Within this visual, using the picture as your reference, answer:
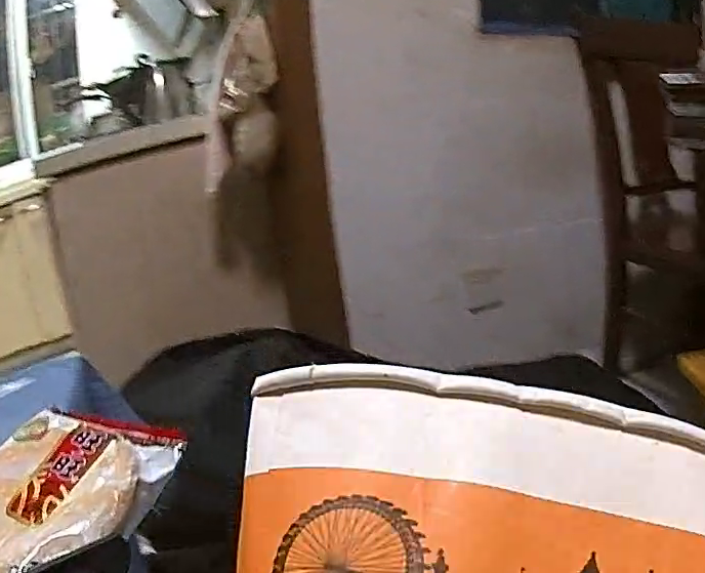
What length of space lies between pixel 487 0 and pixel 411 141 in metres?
0.361

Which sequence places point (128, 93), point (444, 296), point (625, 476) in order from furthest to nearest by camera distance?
point (128, 93), point (444, 296), point (625, 476)

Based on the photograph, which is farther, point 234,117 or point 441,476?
point 234,117

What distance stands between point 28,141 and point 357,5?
2.531 m

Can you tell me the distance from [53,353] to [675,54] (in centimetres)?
269.8

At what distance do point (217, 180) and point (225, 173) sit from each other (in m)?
0.022

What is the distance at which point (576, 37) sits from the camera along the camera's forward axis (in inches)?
52.03

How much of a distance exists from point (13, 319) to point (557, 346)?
241.0cm

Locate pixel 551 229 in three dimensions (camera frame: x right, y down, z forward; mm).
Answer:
(451, -141, 1406)

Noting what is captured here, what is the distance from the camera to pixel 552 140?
1.361m

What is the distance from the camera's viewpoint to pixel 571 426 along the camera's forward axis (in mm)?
89

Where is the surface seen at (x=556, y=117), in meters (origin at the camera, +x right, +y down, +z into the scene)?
(0.440, -0.400, 1.354)

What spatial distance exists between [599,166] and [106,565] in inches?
56.69

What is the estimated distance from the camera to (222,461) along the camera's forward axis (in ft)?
3.264

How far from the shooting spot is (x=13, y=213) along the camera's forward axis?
8.441ft

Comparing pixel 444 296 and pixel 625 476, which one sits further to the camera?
pixel 444 296

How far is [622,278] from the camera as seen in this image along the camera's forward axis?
142.2cm

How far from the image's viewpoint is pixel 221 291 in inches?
57.57

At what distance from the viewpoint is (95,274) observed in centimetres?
135.6

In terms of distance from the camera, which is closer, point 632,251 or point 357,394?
point 357,394

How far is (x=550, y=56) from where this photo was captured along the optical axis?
51.79 inches

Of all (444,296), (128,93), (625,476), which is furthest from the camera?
(128,93)

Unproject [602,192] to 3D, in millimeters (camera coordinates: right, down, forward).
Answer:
(574, -241, 1407)
